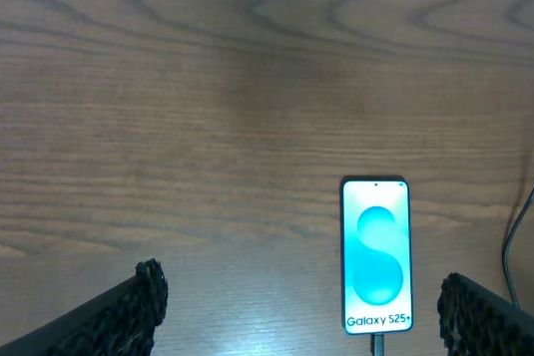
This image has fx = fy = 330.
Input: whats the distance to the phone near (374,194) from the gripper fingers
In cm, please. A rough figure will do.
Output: approx. 26 cm
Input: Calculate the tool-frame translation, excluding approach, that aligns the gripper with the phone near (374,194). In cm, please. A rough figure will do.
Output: 8 cm right, 9 cm down
